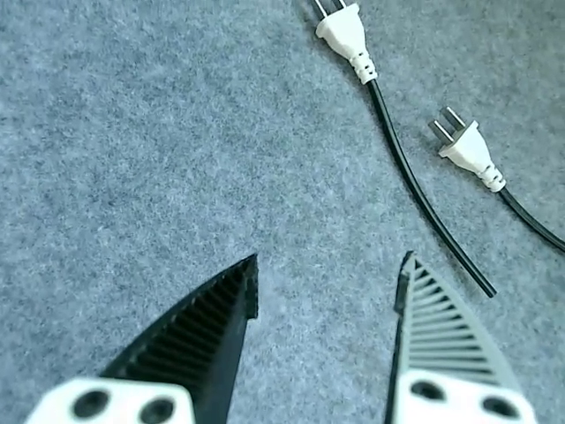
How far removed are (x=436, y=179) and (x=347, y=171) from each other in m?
0.050

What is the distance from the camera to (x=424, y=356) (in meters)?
0.085

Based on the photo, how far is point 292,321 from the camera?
0.190 meters

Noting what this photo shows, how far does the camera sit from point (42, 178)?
178mm

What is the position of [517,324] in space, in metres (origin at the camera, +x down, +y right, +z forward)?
(0.059, 0.124, 0.211)

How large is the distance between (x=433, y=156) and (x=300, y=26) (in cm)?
10.0

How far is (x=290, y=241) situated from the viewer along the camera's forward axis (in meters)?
0.195

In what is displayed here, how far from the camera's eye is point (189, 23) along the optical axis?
0.201 meters

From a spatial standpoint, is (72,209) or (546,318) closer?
(72,209)

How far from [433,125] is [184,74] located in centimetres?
13.0

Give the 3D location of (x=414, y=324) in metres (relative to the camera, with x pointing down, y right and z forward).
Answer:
(0.027, 0.031, 0.096)

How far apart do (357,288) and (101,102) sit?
15.1 centimetres

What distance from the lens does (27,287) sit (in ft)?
0.562

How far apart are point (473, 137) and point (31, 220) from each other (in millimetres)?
217

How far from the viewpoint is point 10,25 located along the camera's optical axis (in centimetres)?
18.4

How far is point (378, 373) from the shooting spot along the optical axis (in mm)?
194

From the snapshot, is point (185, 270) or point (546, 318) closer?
point (185, 270)

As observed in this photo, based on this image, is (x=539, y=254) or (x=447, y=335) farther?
(x=539, y=254)

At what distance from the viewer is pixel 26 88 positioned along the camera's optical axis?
181 millimetres

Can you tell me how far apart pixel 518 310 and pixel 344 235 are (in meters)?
0.103

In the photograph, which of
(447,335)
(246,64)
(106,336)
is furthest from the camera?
(246,64)

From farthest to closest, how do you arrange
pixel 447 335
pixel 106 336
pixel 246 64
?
pixel 246 64 > pixel 106 336 > pixel 447 335

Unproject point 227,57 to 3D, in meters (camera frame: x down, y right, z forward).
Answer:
(-0.078, -0.028, 0.202)
